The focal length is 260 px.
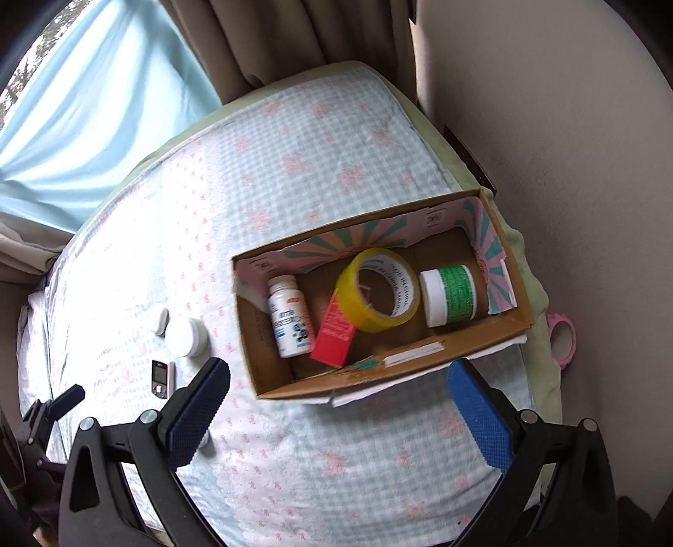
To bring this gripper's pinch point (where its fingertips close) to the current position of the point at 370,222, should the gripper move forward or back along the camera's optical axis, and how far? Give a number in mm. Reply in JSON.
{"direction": "forward", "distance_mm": 153}

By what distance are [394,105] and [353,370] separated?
0.481m

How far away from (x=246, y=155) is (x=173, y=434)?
526 millimetres

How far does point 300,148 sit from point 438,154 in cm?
25.1

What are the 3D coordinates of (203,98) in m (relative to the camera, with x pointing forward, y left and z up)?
(0.628, 0.467, 0.663)

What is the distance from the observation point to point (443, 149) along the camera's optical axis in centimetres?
39.8

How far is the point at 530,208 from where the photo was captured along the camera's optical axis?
0.419 m

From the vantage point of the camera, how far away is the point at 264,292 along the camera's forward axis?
34.7 cm

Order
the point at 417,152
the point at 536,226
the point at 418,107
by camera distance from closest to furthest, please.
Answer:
the point at 417,152 → the point at 536,226 → the point at 418,107

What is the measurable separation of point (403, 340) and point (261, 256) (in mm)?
213

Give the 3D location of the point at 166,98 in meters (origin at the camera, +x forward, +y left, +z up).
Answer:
(0.556, 0.586, 0.651)

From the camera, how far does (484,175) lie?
0.542 metres

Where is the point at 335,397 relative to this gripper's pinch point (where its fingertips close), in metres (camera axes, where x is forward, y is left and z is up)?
(0.125, 0.003, -0.078)

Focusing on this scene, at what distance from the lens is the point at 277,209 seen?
0.412 m

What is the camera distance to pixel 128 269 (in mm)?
468

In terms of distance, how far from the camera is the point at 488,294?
304 mm

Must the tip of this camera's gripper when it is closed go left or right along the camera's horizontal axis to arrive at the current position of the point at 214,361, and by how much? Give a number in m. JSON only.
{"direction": "left", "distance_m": 0.055}

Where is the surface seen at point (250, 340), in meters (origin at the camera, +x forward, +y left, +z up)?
(0.290, 0.102, -0.062)

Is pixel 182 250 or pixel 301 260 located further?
pixel 182 250

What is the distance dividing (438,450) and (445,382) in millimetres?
101

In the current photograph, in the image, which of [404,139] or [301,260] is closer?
[301,260]

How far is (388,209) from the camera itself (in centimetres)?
27.0

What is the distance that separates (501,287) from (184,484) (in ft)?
2.132

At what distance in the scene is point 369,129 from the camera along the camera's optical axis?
0.415m

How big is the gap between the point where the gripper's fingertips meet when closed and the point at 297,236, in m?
0.192

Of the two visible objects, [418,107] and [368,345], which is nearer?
[368,345]

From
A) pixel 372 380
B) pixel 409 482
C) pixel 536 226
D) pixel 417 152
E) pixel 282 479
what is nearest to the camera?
pixel 372 380
